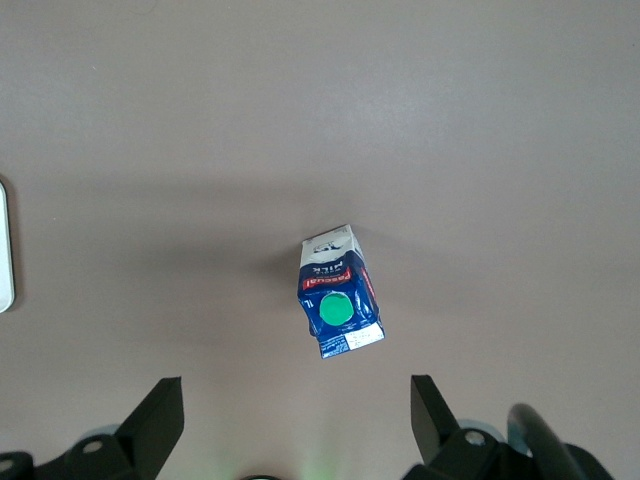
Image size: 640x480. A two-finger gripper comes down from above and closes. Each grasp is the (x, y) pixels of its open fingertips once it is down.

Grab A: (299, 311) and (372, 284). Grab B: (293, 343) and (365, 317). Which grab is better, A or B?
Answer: A

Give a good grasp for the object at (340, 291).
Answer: [[299, 320], [378, 290]]

